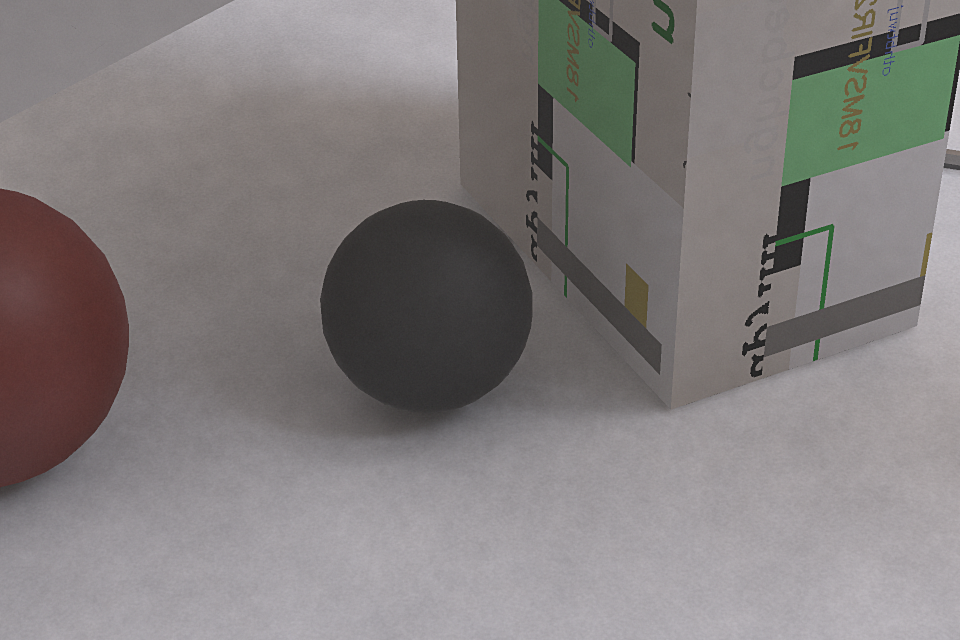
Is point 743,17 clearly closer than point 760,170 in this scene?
Yes

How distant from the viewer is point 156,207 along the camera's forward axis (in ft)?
1.379

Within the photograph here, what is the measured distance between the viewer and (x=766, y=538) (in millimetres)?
324

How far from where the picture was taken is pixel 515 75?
0.378 meters

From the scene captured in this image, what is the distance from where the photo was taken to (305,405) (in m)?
0.358

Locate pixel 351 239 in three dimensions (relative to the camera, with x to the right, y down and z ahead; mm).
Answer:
(-25, -16, 340)

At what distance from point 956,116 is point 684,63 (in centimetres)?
16.6

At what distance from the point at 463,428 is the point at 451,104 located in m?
0.134

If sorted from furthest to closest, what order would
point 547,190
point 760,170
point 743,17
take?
point 547,190 → point 760,170 → point 743,17

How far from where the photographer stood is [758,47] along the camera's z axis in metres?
0.312

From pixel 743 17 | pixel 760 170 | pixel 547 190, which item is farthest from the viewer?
pixel 547 190

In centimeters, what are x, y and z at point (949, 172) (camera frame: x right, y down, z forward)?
(11.6, -3.6, 42.8)

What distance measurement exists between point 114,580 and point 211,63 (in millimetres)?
202

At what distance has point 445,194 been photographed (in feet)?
1.388

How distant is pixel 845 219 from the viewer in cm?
34.7

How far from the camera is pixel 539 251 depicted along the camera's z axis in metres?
0.392

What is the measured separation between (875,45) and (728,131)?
33 mm

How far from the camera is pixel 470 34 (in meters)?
0.394

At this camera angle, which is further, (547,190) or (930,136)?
(547,190)

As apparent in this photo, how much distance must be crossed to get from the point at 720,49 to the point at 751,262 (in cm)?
5.1

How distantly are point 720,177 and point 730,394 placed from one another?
0.179 ft

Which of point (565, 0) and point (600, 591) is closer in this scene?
point (600, 591)

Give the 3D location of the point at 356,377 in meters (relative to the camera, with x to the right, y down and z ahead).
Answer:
(-0.024, 0.011, 0.340)
